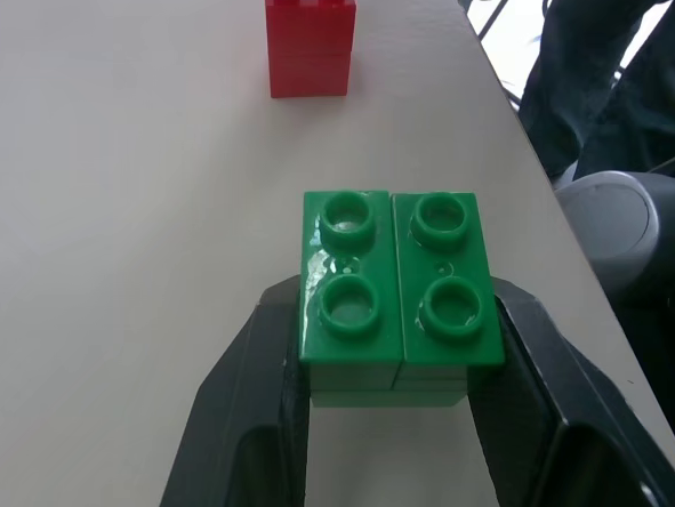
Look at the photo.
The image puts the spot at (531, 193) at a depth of 147 mm.
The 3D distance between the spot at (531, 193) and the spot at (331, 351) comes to 106 mm.
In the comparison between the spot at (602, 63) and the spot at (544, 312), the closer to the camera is the spot at (544, 312).
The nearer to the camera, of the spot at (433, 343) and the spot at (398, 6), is the spot at (433, 343).
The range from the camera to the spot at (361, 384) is 81 mm.
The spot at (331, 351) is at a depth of 71 mm.
